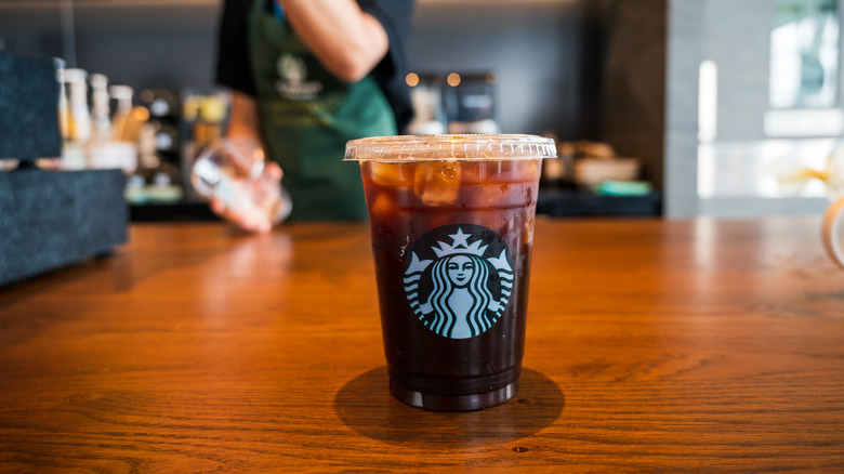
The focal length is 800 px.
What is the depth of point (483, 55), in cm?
290.8
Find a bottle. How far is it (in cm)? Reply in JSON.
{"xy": [76, 119], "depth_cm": 275.6}
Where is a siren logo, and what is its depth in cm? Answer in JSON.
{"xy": [459, 279], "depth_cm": 37.1}
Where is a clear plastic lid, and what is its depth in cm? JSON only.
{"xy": [449, 147], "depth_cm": 36.8}
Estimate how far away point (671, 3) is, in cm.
225.7
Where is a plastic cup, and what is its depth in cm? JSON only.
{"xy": [451, 261], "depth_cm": 37.2}
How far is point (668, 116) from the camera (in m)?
2.302
